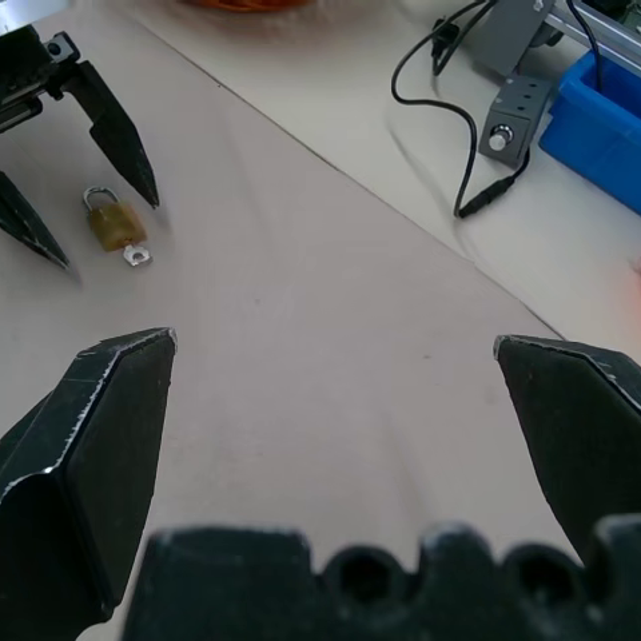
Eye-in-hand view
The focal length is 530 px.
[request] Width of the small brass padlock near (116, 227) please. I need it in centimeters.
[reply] 2.4 cm
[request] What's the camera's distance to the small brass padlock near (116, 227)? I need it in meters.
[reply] 0.276 m
